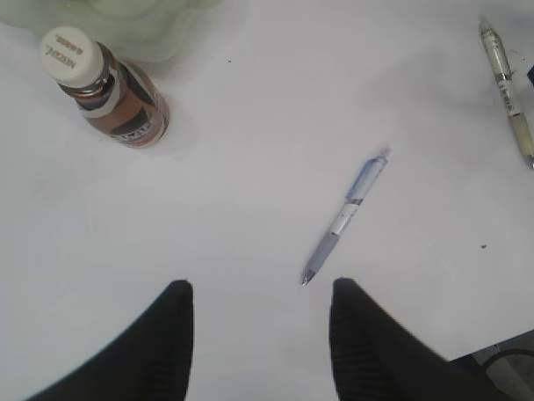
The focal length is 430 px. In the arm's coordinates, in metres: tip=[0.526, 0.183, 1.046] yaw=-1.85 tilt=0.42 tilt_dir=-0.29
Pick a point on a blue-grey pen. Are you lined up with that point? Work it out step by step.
Blue-grey pen: at (374, 166)
Going straight down, the gripper lands at: (255, 246)
Offset right in the image ~ 0.110 m
Offset up in the image ~ 0.075 m
Image right, in the arm's axes = (cos(yaw), sin(yaw)) = (cos(-1.85), sin(-1.85)) = (-0.276, -0.961)
Image up, in the arm's axes = (-sin(yaw), cos(yaw)) = (0.961, -0.276)
Move = offset right * image right + offset up * image up = 0.110 * (-0.276, -0.961) + 0.075 * (0.961, -0.276) = (0.042, -0.126) m
Goal = tip + move = (0.526, 0.183) + (0.042, -0.126) = (0.568, 0.057) m
Length of the move = sqrt(0.042**2 + (-0.126)**2) = 0.133 m
Lined up (within 0.02 m)? 0.133 >= 0.02, so no
